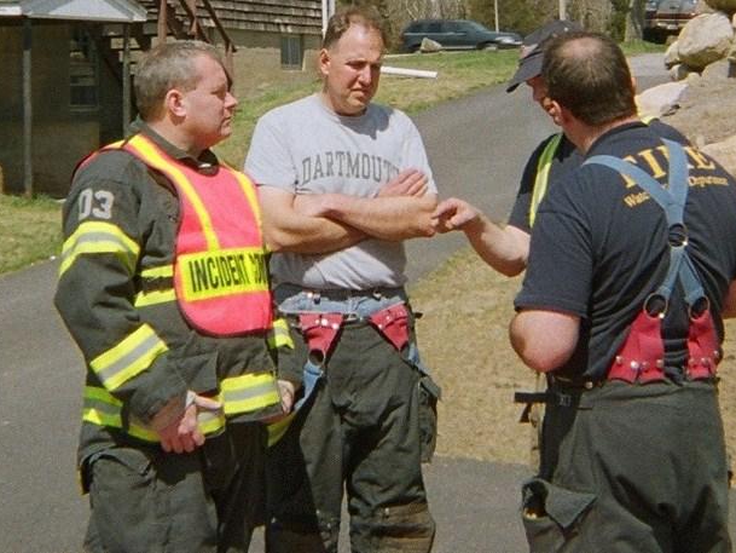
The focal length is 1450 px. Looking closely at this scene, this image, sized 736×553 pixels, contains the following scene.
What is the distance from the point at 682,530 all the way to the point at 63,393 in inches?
227

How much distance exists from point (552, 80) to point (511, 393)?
488cm

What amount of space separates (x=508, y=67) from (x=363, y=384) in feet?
79.6

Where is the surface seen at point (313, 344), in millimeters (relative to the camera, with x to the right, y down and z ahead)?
(-175, 218, 4678)

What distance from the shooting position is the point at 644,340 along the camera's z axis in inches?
143

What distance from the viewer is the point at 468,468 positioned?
23.8 feet

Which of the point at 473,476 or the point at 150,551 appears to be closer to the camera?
the point at 150,551

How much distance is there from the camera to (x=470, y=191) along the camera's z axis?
16.1 meters

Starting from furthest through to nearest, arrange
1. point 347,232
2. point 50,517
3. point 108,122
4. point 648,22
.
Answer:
point 648,22 > point 108,122 > point 50,517 > point 347,232

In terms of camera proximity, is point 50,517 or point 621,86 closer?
point 621,86

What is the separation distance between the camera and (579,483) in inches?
145

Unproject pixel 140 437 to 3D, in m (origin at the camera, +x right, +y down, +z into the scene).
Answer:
(-0.61, 0.43, 3.87)

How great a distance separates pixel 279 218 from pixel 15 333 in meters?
6.48

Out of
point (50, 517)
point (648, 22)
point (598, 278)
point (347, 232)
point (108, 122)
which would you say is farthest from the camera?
point (648, 22)

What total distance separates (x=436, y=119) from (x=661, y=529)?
60.7ft

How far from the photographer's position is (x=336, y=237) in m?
4.62

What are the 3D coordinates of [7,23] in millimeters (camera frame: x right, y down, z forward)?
(-5249, -3682, 21110)

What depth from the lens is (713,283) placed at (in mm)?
3700

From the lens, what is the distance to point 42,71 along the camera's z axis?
2294cm

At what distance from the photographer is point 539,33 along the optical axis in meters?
4.90

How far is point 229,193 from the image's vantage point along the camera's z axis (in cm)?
409

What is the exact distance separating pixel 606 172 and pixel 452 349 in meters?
5.70

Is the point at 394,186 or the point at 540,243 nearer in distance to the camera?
the point at 540,243
